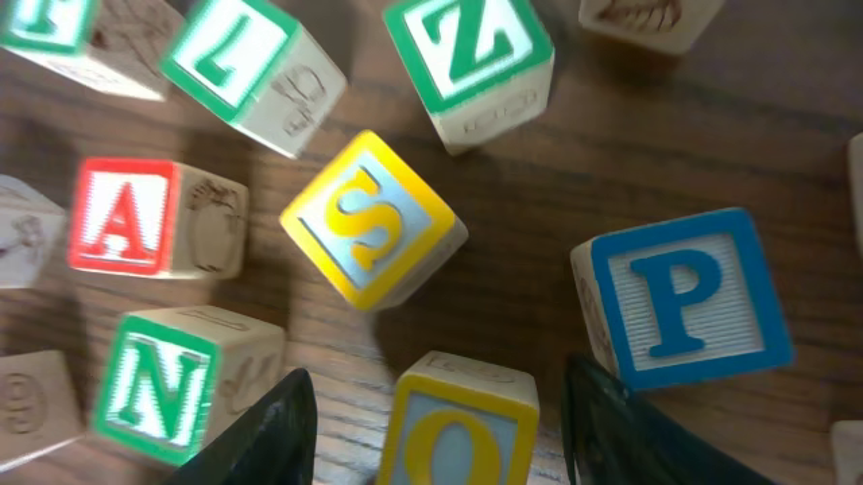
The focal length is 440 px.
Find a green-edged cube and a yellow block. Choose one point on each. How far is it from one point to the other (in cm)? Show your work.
Green-edged cube: at (475, 47), depth: about 9.5 cm
Yellow block: at (468, 396), depth: about 8.7 cm
Offset in the image plane: about 7.3 cm
Depth offset = 9.5 - 8.7 = 0.8 cm
Total distance = sqrt(offset in the image plane^2 + depth offset^2) = sqrt(7.3^2 + 0.8^2) = 7.3 cm
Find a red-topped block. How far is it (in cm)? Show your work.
Pixel: (159, 217)
Edges: (153, 277), (165, 160)
Size in the image = sqrt((165 - 153)^2 + (277 - 160)^2) = 118 px
Real size: about 2.9 cm
Depth = focal length * real size / size in the image = 440 * 2.9 / 118 = 10.8 cm
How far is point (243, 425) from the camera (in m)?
0.070
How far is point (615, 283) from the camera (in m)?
0.085
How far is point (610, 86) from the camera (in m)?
0.118
